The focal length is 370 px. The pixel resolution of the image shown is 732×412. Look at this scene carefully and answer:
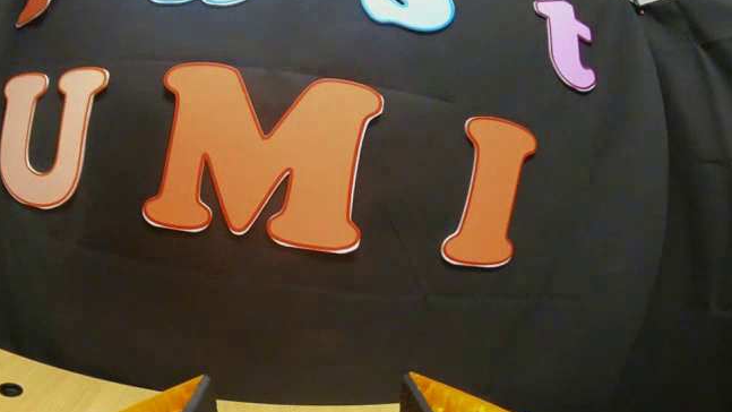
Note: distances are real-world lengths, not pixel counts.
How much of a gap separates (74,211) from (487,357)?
0.872m

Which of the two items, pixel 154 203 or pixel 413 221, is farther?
pixel 413 221

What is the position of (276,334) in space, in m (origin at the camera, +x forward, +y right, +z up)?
(0.574, -0.148, -0.252)

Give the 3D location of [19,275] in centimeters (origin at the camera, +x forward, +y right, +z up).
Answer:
(42.9, -63.1, -14.3)

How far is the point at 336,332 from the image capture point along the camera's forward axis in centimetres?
60.0

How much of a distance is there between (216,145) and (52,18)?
19.64 inches

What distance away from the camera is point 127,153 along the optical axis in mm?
488

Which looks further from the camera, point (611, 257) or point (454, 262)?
point (611, 257)

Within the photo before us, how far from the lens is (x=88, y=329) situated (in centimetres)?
48.1

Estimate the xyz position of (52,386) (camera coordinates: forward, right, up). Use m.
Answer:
(0.392, -0.551, -0.377)

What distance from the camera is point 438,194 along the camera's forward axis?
0.614 meters

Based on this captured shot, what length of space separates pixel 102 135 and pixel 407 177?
51.9cm

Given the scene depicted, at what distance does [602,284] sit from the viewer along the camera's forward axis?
0.748m

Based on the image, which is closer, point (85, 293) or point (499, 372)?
point (85, 293)

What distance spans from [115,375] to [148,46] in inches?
27.45

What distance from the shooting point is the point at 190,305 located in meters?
0.532

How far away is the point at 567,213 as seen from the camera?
0.697 m

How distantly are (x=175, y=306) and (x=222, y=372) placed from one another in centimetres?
17.1

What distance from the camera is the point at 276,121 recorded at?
537mm

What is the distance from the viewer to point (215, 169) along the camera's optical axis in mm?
518

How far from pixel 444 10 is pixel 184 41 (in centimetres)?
47.9
